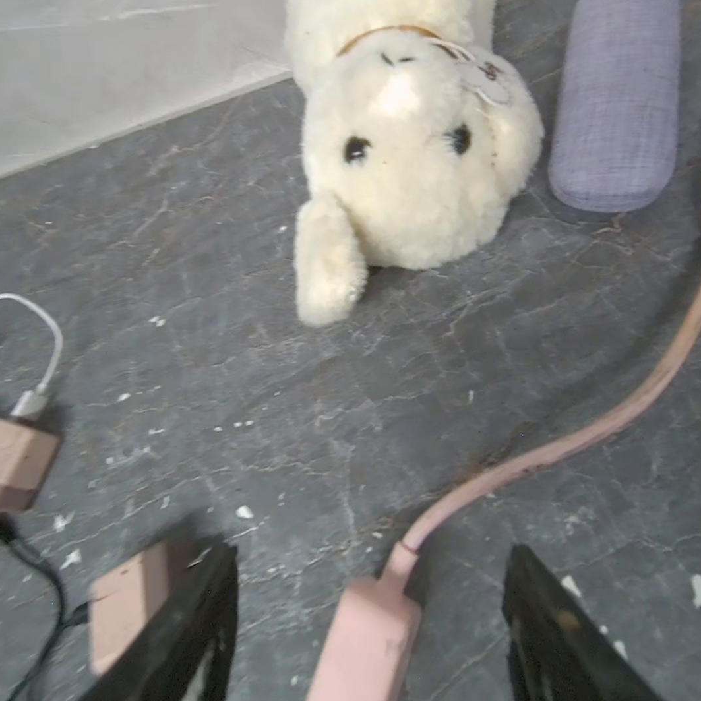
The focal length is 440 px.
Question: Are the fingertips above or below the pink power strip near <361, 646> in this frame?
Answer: The fingertips appear above the pink power strip near <361, 646> in the frame.

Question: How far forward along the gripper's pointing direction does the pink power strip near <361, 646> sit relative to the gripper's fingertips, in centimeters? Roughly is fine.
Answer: ~3 centimeters.

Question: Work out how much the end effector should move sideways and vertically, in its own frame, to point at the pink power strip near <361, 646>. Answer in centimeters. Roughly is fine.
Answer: Left 1 centimeter; down 9 centimeters.

